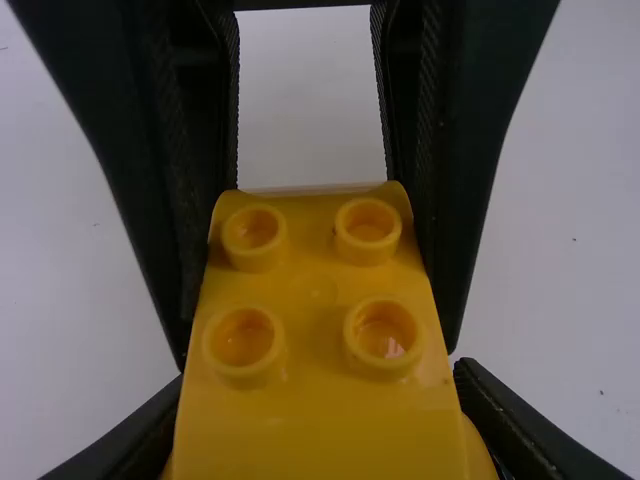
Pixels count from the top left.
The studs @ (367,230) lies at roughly 6 cm from the camera.
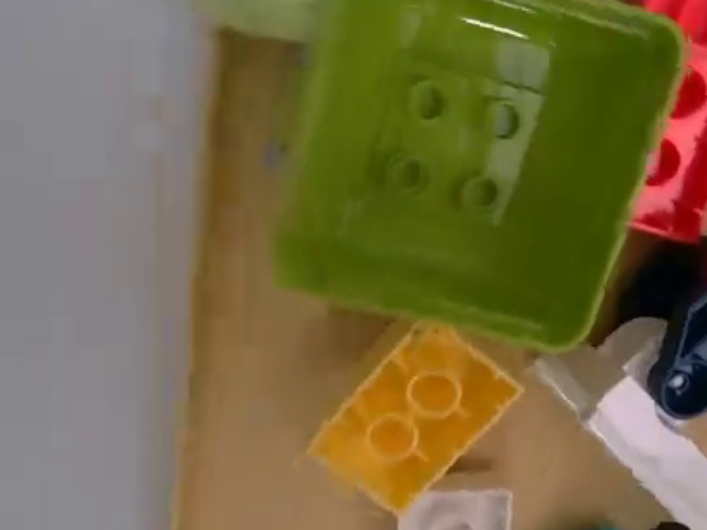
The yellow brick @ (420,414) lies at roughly 16 cm from the camera.
